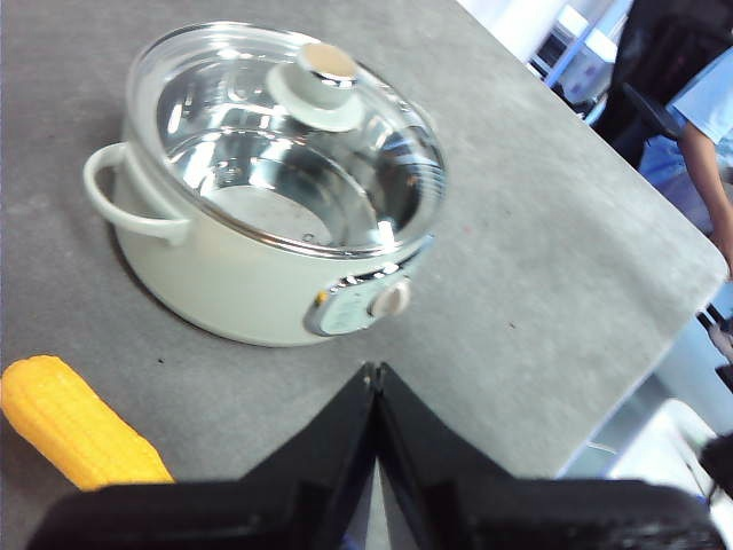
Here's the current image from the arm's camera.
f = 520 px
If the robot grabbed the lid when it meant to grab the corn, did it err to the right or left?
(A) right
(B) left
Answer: A
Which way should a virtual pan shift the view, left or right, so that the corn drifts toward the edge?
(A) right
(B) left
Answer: A
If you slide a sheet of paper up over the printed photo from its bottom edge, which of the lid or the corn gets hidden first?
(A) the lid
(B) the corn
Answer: B
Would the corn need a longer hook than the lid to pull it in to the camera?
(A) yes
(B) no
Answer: B
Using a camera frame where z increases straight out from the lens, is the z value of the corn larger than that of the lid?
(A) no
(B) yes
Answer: A
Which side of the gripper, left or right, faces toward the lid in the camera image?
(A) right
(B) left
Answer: B
